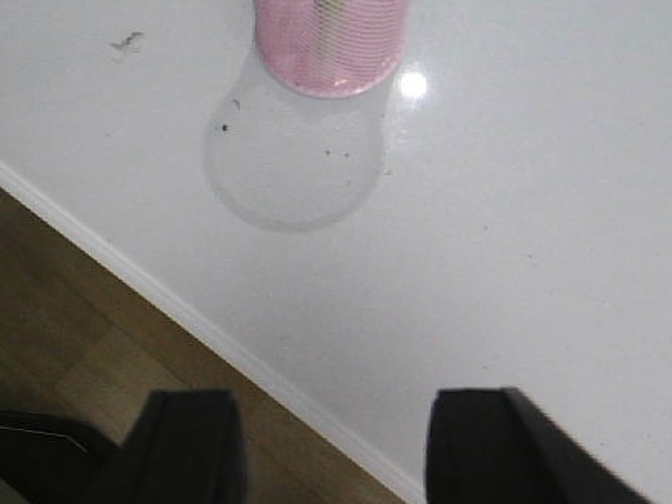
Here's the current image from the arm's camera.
Does the gap between the lens and the spot at pixel (117, 424) exceed 200 cm? Write 1 for yes and 0 for no.
0
Does the gap between the lens and the spot at pixel (163, 384) exceed 70 cm? Write 1 for yes and 0 for no.
1
Does the gap between the lens and the spot at pixel (285, 495) exceed 60 cm? Write 1 for yes and 0 for no.
1
